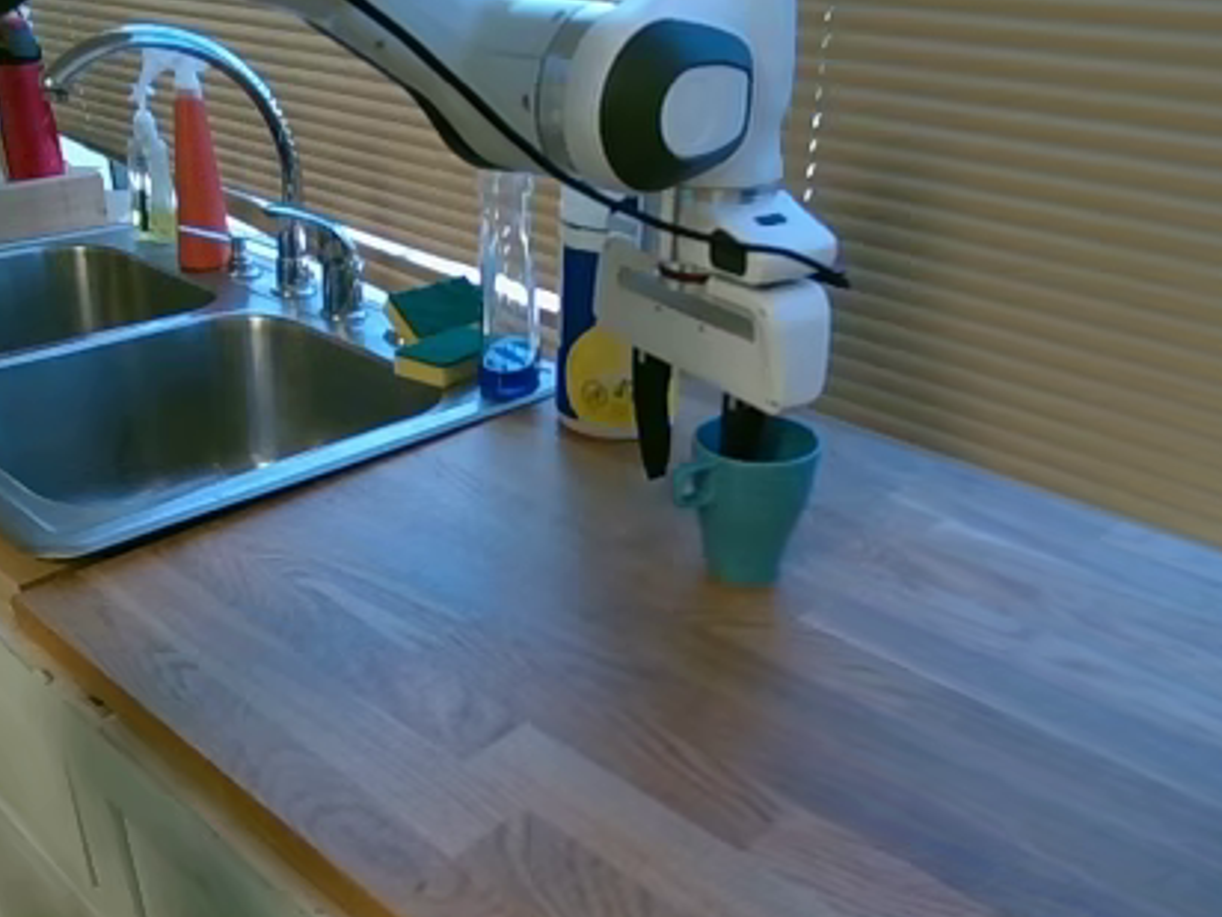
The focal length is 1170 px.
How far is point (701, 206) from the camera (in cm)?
67.6
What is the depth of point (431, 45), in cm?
61.8
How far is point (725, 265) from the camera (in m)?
0.67
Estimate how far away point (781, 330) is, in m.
0.67
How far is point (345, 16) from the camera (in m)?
0.56
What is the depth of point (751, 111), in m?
0.62
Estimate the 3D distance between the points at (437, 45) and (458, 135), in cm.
5.4
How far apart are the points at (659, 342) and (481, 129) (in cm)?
19.2
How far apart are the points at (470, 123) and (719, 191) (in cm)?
14.7
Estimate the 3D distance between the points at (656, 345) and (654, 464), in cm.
9.7
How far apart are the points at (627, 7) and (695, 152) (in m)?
0.08
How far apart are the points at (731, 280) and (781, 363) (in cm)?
5.8
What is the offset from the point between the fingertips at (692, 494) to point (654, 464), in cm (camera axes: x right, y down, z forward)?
-2.5, -2.4, 2.1
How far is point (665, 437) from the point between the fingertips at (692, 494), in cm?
4.8
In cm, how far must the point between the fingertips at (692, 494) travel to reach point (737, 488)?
5.9
